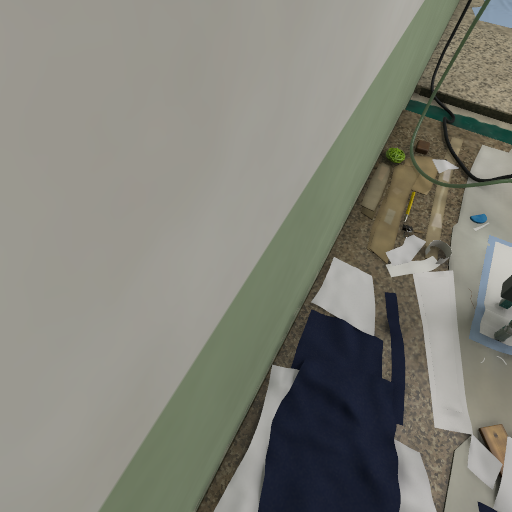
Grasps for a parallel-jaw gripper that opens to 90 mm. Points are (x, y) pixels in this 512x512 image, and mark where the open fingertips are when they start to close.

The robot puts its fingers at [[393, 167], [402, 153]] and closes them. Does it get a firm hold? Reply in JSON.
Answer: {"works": true}

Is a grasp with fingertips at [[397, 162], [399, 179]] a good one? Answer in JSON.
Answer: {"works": false, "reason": "finger_hits_object"}

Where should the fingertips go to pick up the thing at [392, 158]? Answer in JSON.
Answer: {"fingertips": [[381, 159], [406, 157]]}

